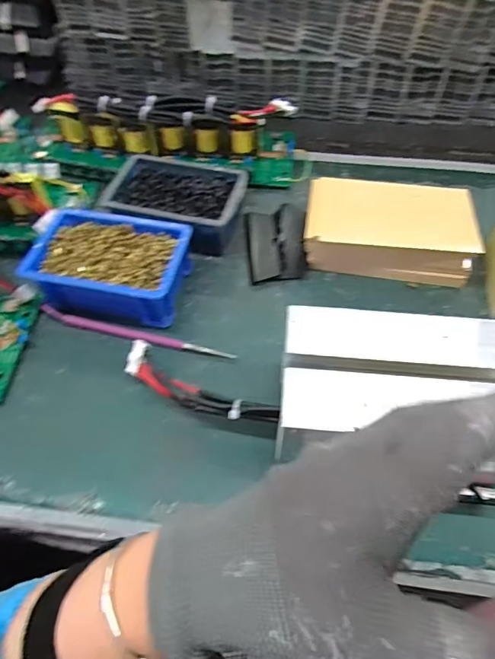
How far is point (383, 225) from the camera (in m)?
0.46
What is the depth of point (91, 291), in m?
0.42
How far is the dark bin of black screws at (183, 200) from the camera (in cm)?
50.8
